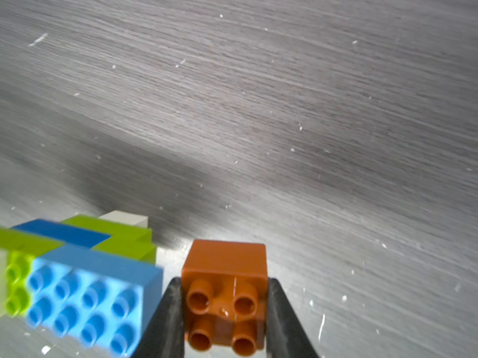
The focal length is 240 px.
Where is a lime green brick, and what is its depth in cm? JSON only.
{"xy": [142, 235], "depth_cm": 15.7}
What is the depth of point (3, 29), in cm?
21.8
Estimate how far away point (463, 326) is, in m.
0.138
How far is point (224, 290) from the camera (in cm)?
8.7
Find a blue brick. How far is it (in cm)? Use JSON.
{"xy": [97, 292], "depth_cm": 10.8}
